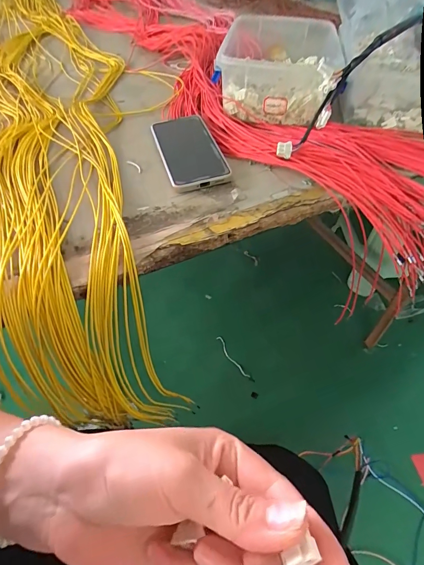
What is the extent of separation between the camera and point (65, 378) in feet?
1.077

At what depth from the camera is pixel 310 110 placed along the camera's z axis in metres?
0.487

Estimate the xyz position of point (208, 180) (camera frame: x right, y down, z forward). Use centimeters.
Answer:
(-0.4, -12.2, 41.5)

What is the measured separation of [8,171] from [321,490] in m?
0.602

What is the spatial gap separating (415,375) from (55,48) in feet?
4.184

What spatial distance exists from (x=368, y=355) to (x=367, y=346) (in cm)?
3.7

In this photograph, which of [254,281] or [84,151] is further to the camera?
[254,281]

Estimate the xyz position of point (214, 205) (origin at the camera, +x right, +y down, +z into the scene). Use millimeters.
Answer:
(3, -89, 398)

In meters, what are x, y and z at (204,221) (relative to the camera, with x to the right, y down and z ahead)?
(-0.008, -0.066, 0.378)

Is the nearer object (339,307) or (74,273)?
(74,273)

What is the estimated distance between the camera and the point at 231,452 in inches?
7.39

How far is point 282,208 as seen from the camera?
39.4 centimetres

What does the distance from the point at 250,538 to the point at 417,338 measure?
1.263 meters

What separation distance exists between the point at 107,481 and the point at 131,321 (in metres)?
0.208

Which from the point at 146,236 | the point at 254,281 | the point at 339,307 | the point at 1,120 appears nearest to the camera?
the point at 146,236

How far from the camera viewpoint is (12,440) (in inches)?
7.55

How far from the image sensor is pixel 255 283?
1347mm

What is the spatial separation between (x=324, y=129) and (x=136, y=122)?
282mm

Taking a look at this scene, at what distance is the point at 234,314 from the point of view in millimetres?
1351

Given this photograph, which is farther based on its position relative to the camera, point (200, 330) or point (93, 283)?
point (200, 330)

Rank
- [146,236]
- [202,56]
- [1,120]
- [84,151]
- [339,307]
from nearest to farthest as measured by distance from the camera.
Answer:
[146,236] < [84,151] < [1,120] < [202,56] < [339,307]

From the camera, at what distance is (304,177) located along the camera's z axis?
0.425 m

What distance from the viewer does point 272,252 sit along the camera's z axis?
4.302ft
